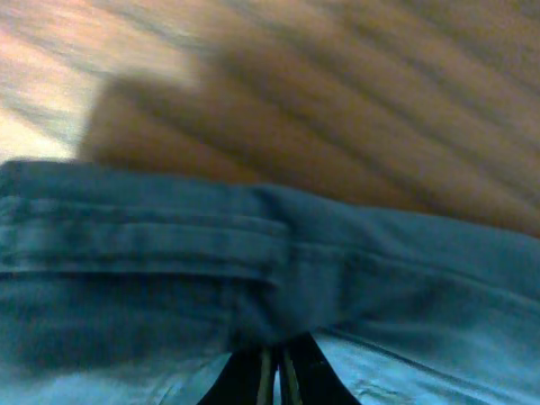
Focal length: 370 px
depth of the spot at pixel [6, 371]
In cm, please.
around 10.9 cm
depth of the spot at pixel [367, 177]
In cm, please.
around 9.1 cm
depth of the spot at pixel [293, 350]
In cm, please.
around 7.4 cm
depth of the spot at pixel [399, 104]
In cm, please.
around 8.4 cm
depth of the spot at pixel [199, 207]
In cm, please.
around 9.7 cm
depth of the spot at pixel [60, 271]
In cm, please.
around 10.2 cm
